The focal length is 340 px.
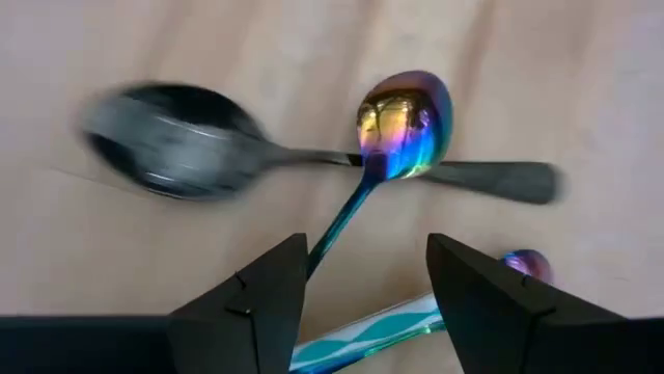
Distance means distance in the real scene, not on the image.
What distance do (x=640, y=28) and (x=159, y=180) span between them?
19.8 centimetres

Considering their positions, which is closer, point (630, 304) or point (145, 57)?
point (145, 57)

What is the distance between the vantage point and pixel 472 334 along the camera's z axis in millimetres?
78

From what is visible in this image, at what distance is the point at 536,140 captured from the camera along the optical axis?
0.13 m

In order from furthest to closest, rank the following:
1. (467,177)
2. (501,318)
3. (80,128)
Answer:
(467,177)
(80,128)
(501,318)

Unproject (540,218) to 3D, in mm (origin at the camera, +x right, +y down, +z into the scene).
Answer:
(78, 11, 125)

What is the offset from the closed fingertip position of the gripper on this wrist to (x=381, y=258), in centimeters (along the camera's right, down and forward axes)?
(0.5, 0.5, 0.4)

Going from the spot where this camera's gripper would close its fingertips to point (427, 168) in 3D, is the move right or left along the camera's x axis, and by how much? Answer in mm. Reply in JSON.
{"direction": "right", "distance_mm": 21}

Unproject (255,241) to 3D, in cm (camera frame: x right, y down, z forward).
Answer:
(-2.5, 1.7, 10.6)

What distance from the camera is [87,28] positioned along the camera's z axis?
4.00 inches

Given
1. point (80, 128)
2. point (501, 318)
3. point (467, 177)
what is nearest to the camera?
point (501, 318)

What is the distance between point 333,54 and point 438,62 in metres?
0.04

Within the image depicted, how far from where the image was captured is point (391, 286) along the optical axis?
4.44 inches

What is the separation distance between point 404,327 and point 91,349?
0.09 m

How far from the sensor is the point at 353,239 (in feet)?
0.37

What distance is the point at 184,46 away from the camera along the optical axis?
0.11m

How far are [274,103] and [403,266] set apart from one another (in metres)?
0.07

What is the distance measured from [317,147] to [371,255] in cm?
4.0

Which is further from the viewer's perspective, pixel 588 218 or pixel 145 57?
pixel 588 218

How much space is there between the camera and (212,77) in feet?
0.35

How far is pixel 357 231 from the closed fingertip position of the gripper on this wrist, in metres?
0.006

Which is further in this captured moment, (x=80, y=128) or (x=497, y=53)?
(x=497, y=53)

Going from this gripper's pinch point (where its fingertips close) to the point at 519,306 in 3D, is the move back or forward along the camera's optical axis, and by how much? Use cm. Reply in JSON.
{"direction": "back", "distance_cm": 4.8}

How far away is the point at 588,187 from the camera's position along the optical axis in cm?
13.0

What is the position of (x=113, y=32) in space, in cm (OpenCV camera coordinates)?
(-6.8, -4.8, 10.3)

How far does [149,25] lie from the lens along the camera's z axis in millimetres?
105

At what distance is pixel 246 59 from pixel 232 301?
0.08 metres
